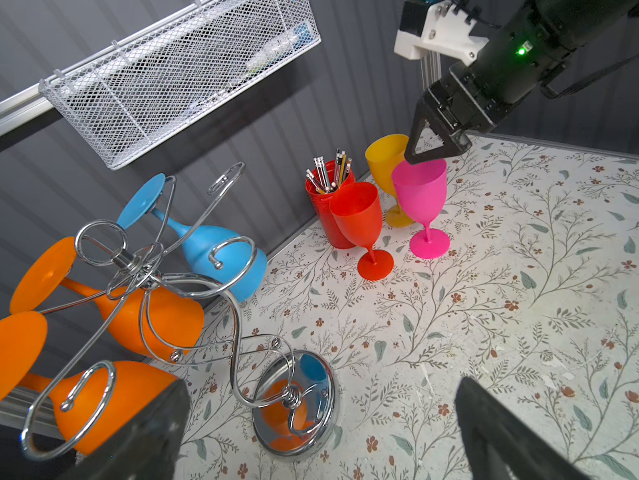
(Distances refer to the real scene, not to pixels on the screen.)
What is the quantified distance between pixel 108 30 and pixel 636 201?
0.878m

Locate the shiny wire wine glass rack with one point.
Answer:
[323,399]

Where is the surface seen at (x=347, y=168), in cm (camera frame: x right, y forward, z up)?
(5.4, 51.7, 12.9)

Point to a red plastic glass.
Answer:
(357, 212)

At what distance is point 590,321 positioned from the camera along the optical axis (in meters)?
0.356

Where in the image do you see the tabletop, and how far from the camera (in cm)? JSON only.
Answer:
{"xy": [560, 332], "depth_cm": 36.1}

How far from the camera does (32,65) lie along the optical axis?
0.387 meters

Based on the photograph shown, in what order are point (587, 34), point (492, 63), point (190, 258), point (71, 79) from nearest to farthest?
1. point (587, 34)
2. point (492, 63)
3. point (190, 258)
4. point (71, 79)

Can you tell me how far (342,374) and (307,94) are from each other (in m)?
0.555

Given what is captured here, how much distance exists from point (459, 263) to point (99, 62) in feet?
2.148

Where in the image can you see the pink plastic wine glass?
(421, 190)

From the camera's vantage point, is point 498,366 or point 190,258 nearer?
point 190,258

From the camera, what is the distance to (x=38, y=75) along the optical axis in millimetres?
395

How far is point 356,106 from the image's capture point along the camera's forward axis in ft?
2.327

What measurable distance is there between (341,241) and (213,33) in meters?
0.417

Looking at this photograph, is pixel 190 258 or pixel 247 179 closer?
pixel 190 258

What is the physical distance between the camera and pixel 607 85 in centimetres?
52.0

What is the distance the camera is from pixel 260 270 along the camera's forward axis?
0.382 metres

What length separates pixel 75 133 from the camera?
1.442 ft

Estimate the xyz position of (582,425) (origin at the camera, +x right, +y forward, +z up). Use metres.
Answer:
(0.296, 0.298, -0.194)

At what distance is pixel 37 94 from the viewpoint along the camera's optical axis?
383 millimetres
